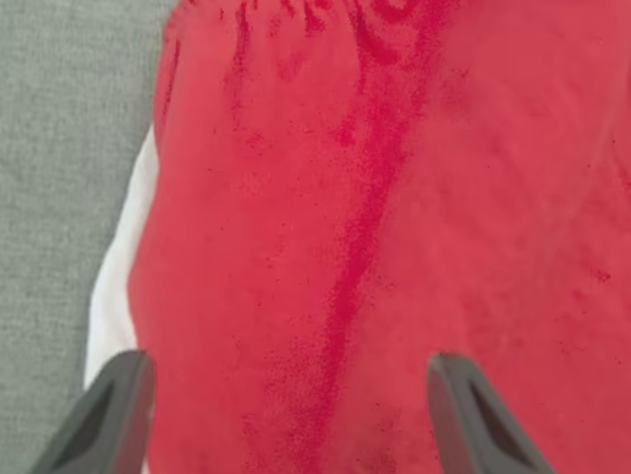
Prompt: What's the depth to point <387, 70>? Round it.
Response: 7 in

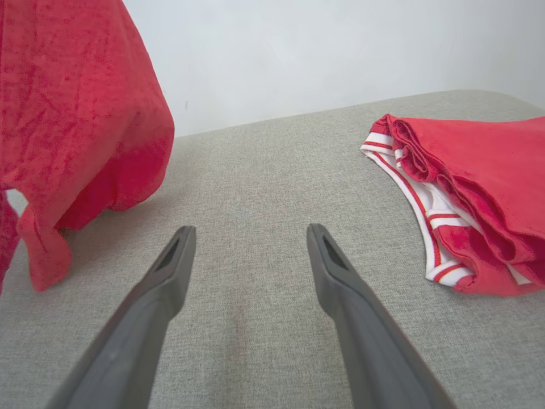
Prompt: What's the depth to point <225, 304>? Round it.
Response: 7 in

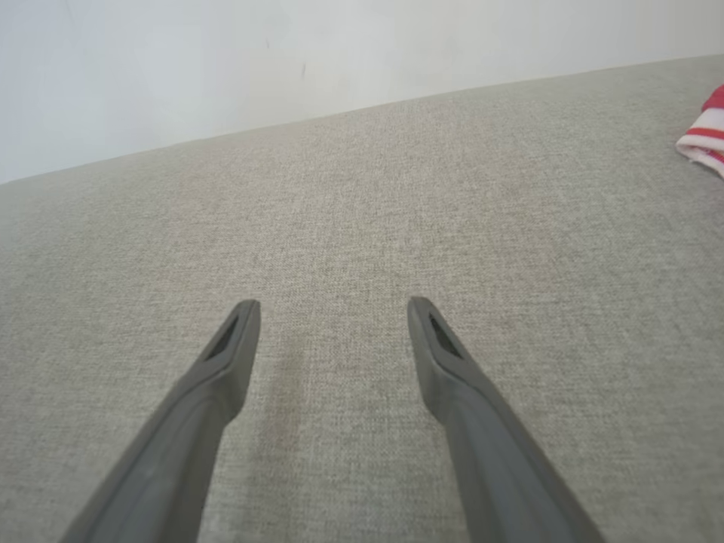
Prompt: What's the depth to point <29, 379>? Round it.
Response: 6 in

